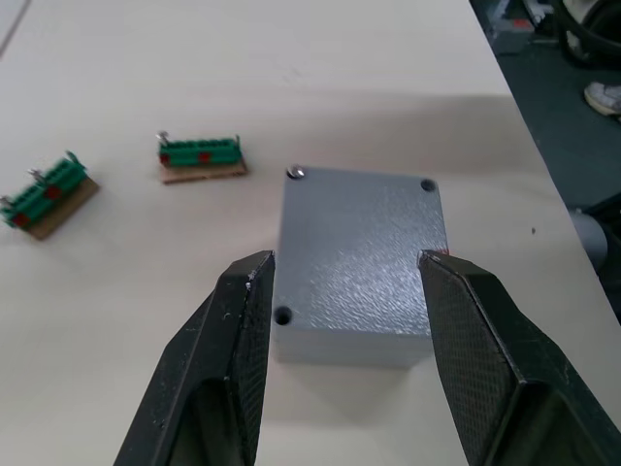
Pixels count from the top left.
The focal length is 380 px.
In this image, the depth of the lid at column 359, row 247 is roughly 160 mm.
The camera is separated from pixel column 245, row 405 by 64 mm.
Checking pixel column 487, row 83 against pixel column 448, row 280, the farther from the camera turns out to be pixel column 487, row 83.
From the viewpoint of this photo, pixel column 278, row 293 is 142 mm away.
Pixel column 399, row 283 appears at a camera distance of 153 mm.
